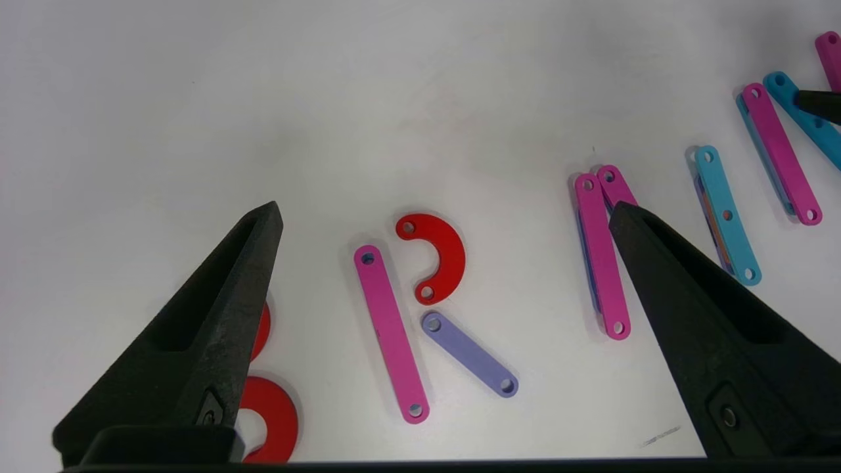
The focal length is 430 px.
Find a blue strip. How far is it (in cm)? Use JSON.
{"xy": [711, 169], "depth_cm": 34.7}
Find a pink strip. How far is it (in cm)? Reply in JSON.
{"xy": [389, 330], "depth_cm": 30.3}
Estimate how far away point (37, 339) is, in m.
0.285
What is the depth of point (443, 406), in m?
0.311
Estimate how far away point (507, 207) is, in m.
0.333
